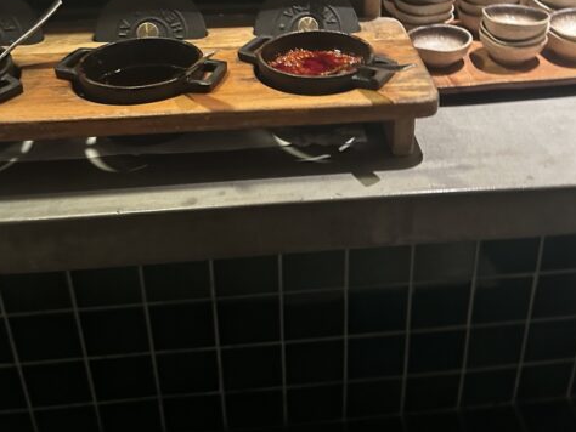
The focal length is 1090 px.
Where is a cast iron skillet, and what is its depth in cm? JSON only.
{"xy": [139, 70], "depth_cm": 130.5}
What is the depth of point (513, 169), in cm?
126.1
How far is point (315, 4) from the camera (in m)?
1.396
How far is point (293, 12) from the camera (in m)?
1.392
